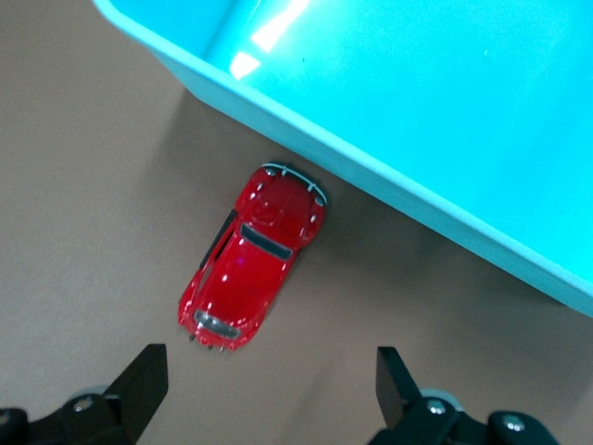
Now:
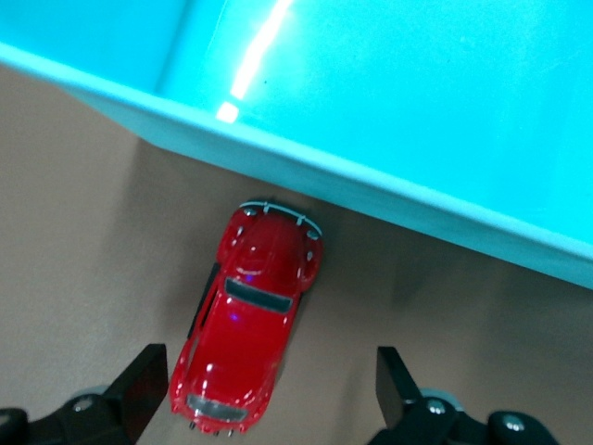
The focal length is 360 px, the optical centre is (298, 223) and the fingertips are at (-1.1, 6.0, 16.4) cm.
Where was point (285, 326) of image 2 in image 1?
[283, 271]
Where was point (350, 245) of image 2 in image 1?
[349, 216]
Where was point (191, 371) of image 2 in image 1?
[201, 293]
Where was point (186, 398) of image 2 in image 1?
[193, 313]
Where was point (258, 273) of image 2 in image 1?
[268, 225]
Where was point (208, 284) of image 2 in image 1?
[225, 225]
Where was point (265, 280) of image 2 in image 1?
[273, 231]
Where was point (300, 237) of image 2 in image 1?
[308, 202]
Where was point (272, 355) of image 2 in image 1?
[267, 293]
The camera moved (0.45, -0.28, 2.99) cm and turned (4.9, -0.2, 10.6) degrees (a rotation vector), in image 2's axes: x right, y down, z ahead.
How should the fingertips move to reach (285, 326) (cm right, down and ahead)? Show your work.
Same point in image 1: (283, 271)
Lens distortion: small
Corrected for the turn = (283, 271) rotated by (-4.9, 0.2, -10.6) degrees = (296, 304)
Shift in y = 304 - 326 = -22 px
Pixels from centre = 304 - 223 = 81 px
Depth = (focal length × move down - pixels from centre × move ahead) / shift = (360 × (-0.28) - 81 × 2.99) / (-22) = (-100.8 - 242.19) / (-22) = -342.99 / (-22) = 15.6 cm
Right of the camera = (x - centre x) × depth / focal length = (285 - 298) × 15.6 / 360 = -0.6 cm
Down from the camera = (y - centre y) × depth / focal length = (326 - 223) × 15.6 / 360 = 4.5 cm
From the fingertips = (right, down, depth) - fingertips = (-0.6, 4.5, 15.6) - (-1.1, 6.0, 16.4) = (0.5, -1.5, -0.8) cm
If I closed now, would that point be between the fingertips? maybe
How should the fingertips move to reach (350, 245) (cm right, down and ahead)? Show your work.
Same point in image 1: (349, 216)
Lens distortion: small
Corrected for the turn = (349, 216) rotated by (-4.9, 0.2, -10.6) degrees = (351, 237)
Shift in y = 237 - 245 = -8 px, too small to triangulate
Depth by eye ≈ 19.3 cm
Right of the camera = (x - centre x) × depth / focal length = (350 - 298) × 19.3 / 360 = 2.8 cm
Down from the camera = (y - centre y) × depth / focal length = (245 - 223) × 19.3 / 360 = 1.2 cm
From the fingertips = (right, down, depth) - fingertips = (2.8, 1.2, 19.3) - (-1.1, 6.0, 16.4) = (3.9, -4.8, 2.9) cm
If I closed now, would that point be between the fingertips? no
